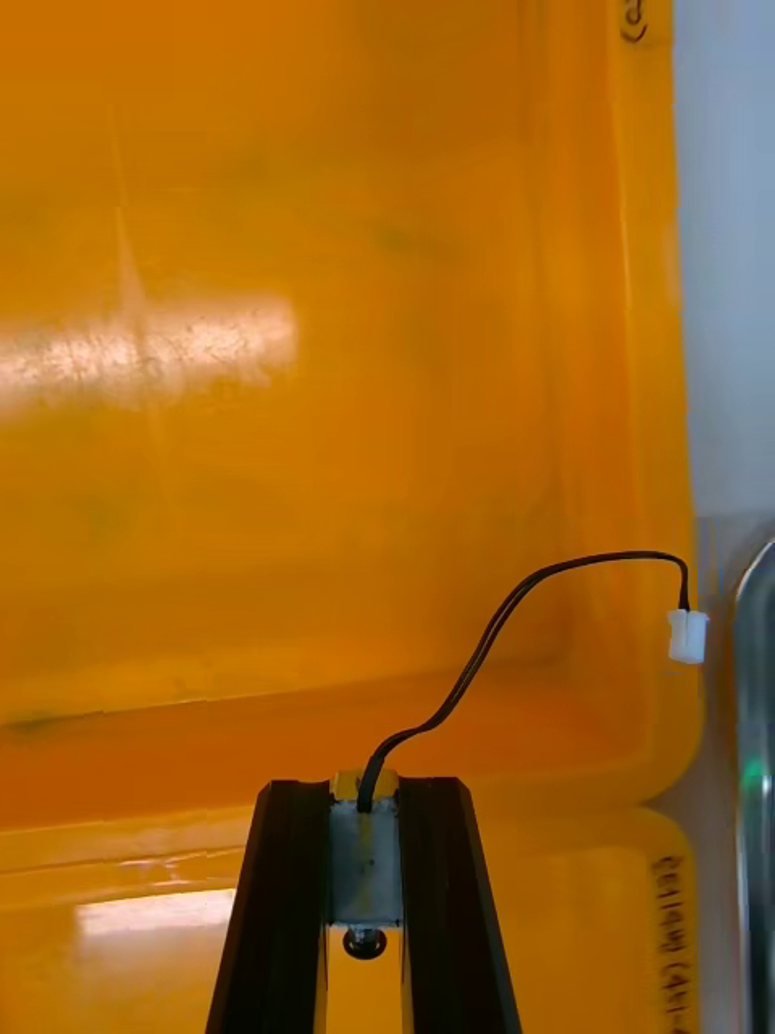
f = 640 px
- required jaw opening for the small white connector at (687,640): 0.010 meters
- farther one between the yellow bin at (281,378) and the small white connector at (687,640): The yellow bin
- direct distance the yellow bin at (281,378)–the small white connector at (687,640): 0.162 meters
